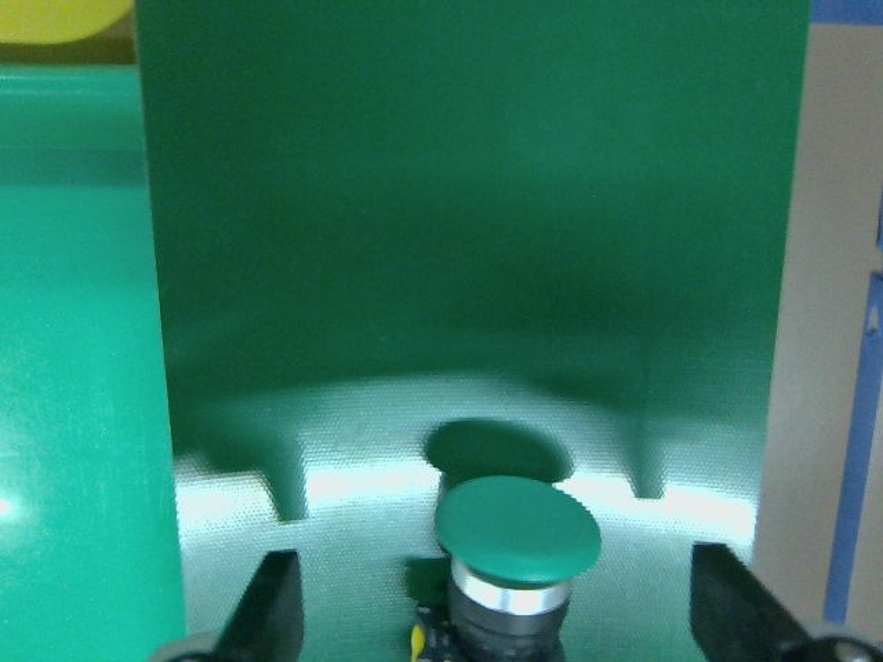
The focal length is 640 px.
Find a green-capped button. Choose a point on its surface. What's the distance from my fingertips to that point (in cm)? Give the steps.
Where the fingertips would meet: at (491, 562), depth ≈ 16.0 cm
Green-capped button: at (516, 530), depth ≈ 14.6 cm
Forward = object depth - fingertip depth = 14.6 - 16.0 = -1.4 cm
Right of the fingertips ≈ 0.5 cm
Down from the fingertips ≈ -1.2 cm
Straight-line distance = sqrt(forward^2 + right^2 + down^2) = sqrt((-1.4)^2 + 0.5^2 + (-1.2)^2) = 1.9 cm
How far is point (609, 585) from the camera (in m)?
0.168
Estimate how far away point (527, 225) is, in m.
0.149
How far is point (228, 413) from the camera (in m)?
0.155
